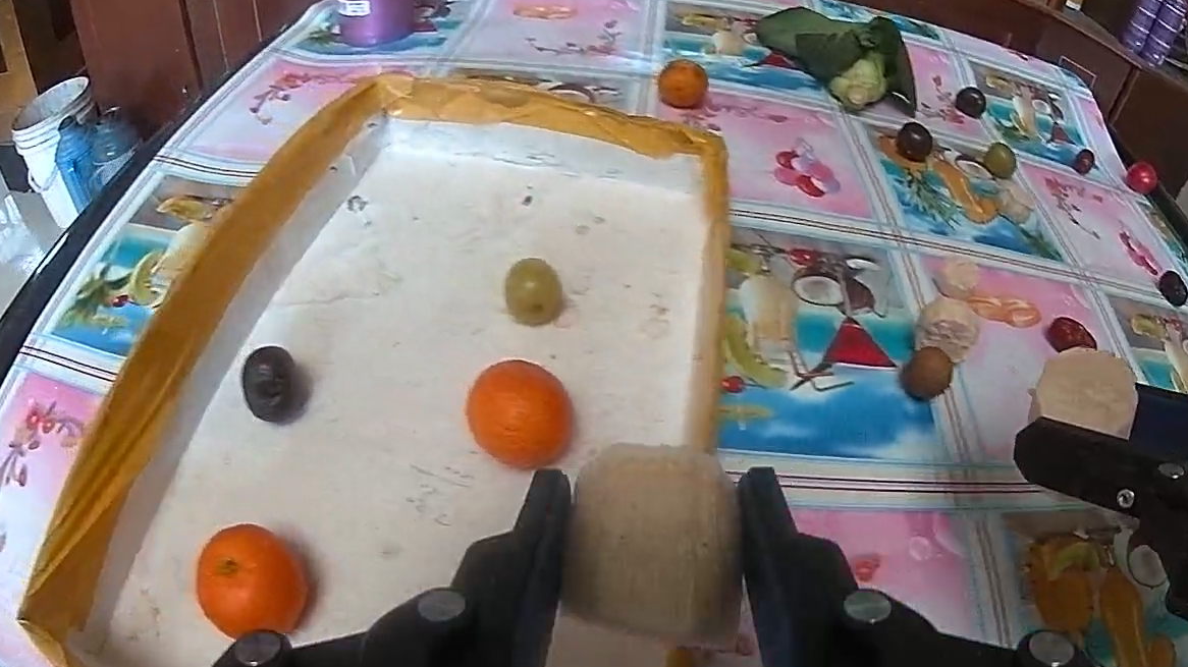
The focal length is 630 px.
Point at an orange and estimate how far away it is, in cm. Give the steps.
Pixel: (521, 421)
Opposite edges: (472, 386), (568, 441)
Span in the image = √((568 − 472)² + (441 − 386)²) = 111 px
Physical span ≈ 3.5 cm
Distance from the camera = focal length × physical span / span in the image = 630 × 3.5 / 111 = 19.9 cm
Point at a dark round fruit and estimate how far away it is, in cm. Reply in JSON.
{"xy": [272, 379], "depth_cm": 18.8}
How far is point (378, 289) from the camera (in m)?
0.248
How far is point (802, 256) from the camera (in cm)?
29.9
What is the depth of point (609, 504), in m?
0.102
